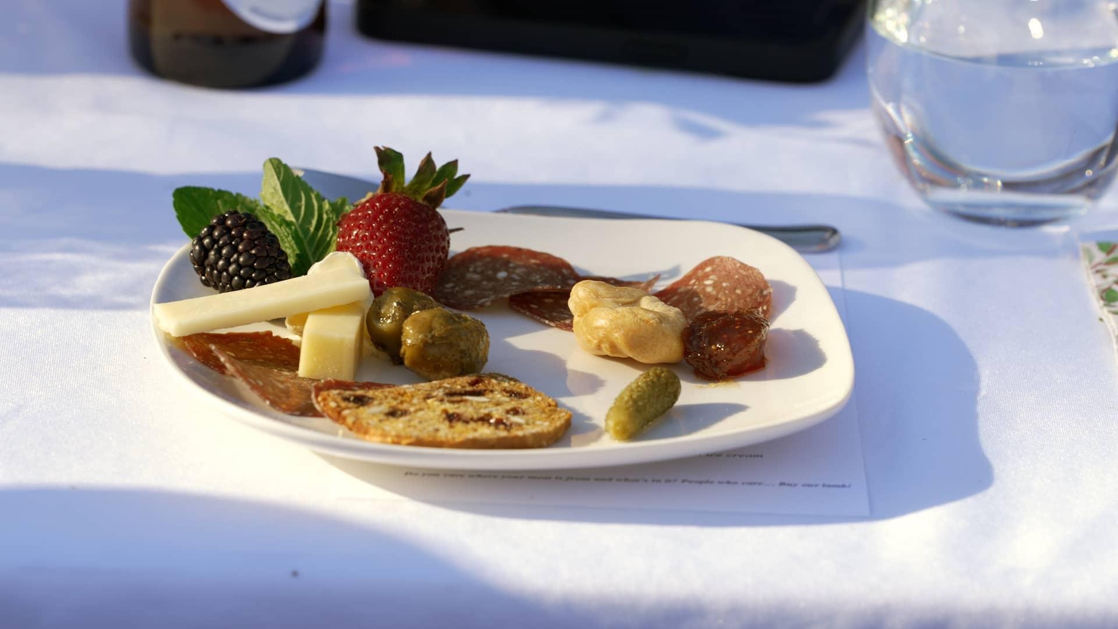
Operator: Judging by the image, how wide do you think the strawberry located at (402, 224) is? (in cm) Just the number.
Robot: 3.2
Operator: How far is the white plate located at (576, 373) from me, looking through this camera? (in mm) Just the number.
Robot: 464
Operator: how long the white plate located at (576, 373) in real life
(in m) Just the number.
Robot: 0.199
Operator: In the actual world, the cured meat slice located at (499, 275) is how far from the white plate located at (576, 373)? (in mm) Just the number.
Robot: 57
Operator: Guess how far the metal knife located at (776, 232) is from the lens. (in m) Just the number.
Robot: 0.571
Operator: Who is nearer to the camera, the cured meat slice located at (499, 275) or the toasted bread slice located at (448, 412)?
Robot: toasted bread slice
